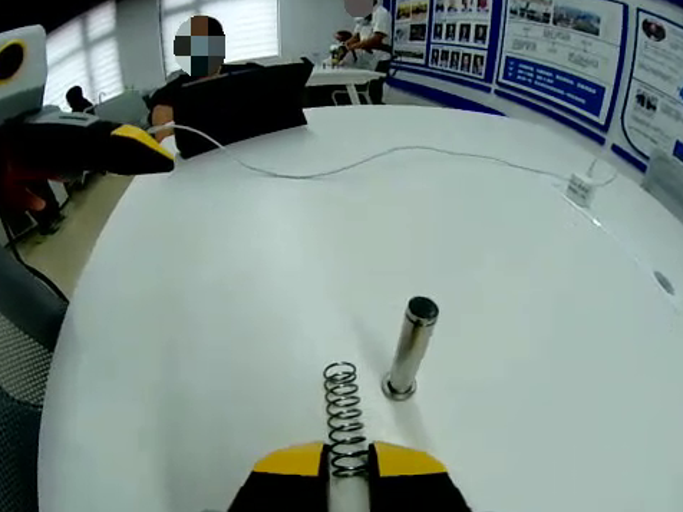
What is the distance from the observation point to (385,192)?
291 millimetres

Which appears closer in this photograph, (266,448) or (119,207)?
(266,448)

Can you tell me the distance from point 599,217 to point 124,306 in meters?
0.530

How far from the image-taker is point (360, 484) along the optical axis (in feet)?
0.319

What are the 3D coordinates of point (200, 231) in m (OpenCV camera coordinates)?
(-0.122, -0.024, 0.243)

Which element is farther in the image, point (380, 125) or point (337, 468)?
point (380, 125)

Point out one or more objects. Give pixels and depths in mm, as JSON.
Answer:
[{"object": "pin", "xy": [411, 347], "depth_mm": 106}]

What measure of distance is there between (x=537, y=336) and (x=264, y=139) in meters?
0.449

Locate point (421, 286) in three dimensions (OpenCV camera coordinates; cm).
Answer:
(5.1, 1.9, 18.9)

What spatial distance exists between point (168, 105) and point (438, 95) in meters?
3.112

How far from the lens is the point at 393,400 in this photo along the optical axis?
0.128 meters

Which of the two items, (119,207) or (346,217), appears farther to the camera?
(119,207)

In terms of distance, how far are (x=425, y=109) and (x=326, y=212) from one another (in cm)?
58.3

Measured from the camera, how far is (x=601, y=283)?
197 mm

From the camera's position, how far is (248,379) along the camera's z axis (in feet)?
0.448

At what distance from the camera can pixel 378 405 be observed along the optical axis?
0.416 feet

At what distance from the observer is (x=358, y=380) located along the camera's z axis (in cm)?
13.7

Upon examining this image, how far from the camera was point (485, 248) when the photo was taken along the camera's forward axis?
223 mm
